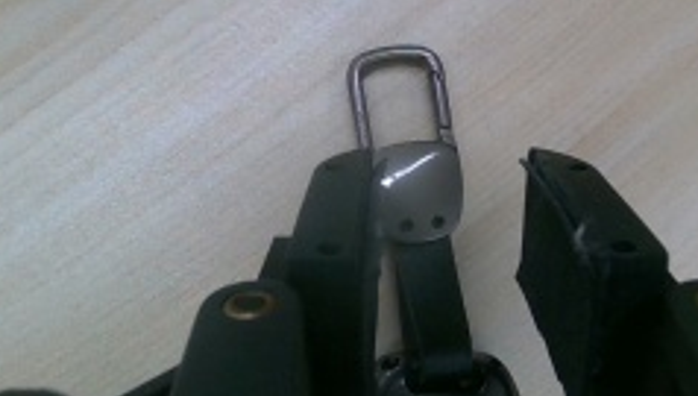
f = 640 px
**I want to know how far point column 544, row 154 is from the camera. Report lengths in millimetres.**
It's about 100 mm away.

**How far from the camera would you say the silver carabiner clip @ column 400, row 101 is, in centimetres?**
Looks like 14.0 cm.

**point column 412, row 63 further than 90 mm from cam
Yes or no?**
Yes

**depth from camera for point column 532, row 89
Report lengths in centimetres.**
Around 14.3 cm.

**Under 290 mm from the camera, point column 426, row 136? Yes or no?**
Yes

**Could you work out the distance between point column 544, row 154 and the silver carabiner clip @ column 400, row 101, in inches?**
1.9 in

